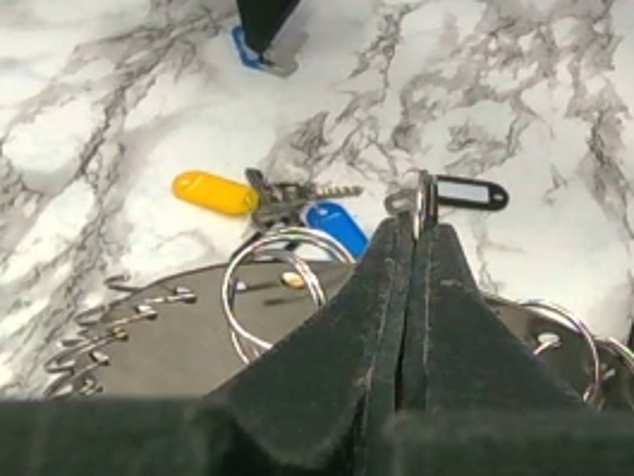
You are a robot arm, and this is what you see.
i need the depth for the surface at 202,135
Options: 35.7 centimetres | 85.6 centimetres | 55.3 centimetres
55.3 centimetres

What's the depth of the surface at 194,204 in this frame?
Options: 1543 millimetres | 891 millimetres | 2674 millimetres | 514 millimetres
514 millimetres

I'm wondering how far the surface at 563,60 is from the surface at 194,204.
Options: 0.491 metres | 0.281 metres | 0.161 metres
0.281 metres

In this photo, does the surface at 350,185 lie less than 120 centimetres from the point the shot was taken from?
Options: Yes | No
Yes

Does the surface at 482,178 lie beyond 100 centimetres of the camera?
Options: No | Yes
No

